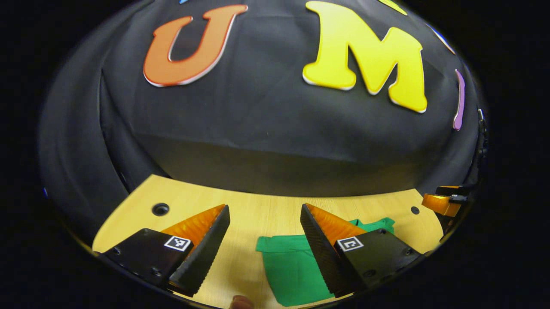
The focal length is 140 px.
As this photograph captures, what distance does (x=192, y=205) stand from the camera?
313 mm

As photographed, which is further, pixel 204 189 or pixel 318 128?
pixel 204 189

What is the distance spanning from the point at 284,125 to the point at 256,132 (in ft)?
0.162

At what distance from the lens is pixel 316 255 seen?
0.259 feet

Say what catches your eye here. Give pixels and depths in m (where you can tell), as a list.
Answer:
- green shirt (292,266)
- wooden table (262,212): 0.327 m

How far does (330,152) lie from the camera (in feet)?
0.797

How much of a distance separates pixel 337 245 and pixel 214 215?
106mm

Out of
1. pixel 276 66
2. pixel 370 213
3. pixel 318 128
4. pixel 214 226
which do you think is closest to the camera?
pixel 214 226

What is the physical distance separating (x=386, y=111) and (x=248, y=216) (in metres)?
0.413

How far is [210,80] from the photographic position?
184 mm

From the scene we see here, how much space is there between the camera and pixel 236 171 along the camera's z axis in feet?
0.969

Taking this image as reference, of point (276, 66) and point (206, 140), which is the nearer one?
point (276, 66)

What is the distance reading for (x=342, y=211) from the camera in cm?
33.2

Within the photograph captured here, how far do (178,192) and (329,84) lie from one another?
0.486 m

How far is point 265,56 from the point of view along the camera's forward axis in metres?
0.162

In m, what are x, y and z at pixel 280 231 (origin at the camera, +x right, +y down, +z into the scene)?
(0.016, 0.210, 0.290)

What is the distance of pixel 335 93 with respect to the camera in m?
0.186

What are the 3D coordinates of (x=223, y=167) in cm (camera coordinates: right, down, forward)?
(-11.2, 2.7, 29.0)
